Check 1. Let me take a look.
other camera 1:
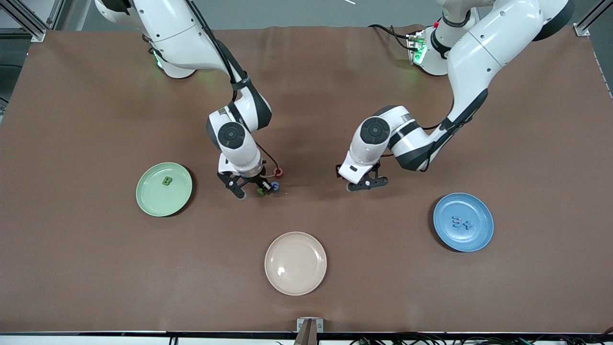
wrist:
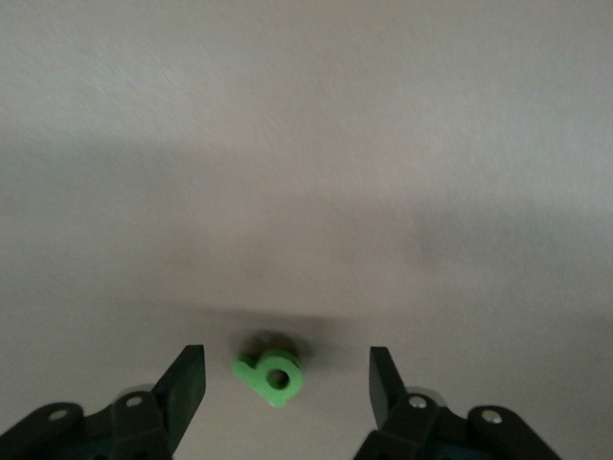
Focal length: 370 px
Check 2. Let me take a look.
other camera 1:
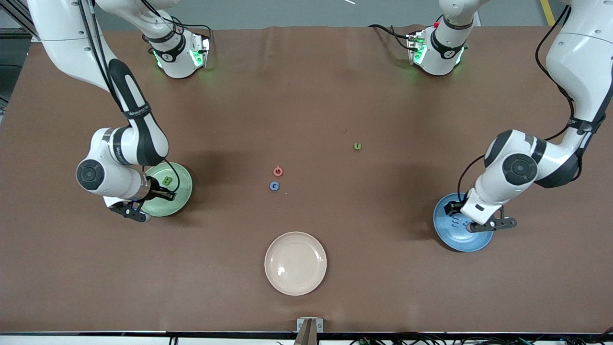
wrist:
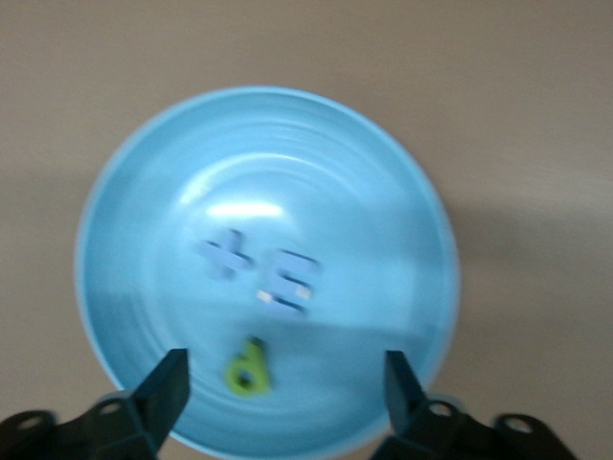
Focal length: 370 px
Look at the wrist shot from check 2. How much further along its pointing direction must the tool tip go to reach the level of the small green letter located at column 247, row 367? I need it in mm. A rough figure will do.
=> approximately 48 millimetres
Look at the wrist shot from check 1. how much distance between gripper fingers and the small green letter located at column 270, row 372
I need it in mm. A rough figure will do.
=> approximately 16 millimetres
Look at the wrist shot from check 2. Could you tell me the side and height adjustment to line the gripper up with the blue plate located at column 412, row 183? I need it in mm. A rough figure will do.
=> right 62 millimetres; up 85 millimetres
